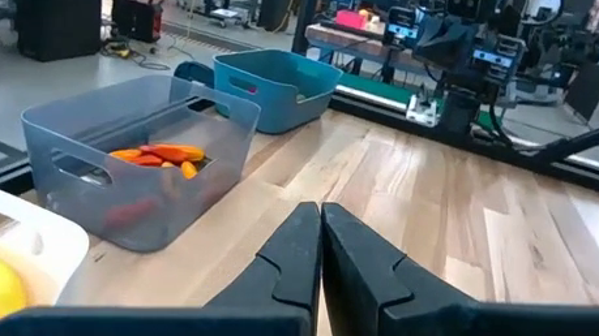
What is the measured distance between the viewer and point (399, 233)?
1.441ft

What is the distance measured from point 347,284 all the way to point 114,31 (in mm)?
4621

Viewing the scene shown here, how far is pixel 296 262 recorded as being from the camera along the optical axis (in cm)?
7.2

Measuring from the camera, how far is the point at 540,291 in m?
0.403

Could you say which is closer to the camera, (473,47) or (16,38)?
(473,47)

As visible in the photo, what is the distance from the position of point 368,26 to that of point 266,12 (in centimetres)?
339.3

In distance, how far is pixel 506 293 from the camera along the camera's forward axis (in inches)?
15.31

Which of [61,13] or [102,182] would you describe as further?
[61,13]

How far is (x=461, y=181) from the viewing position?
0.593 meters

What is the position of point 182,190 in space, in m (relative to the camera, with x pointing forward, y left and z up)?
(0.328, 0.092, -0.018)

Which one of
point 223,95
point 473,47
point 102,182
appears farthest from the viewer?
point 473,47

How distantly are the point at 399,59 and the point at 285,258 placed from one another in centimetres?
174.3

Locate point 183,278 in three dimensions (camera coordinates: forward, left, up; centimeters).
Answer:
(31.6, 8.7, -8.2)

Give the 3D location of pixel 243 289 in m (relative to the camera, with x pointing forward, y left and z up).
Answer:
(0.063, 0.008, -0.018)

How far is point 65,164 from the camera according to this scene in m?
0.319

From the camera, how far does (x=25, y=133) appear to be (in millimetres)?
306

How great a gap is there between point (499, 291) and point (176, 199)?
29.4cm

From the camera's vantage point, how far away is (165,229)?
32.8cm

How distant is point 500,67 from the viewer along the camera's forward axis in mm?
530

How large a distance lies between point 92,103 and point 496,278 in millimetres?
413

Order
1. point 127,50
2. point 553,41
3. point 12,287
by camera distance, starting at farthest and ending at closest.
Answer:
point 127,50
point 553,41
point 12,287

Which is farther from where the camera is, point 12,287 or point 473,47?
point 473,47

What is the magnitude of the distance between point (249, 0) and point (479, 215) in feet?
16.281
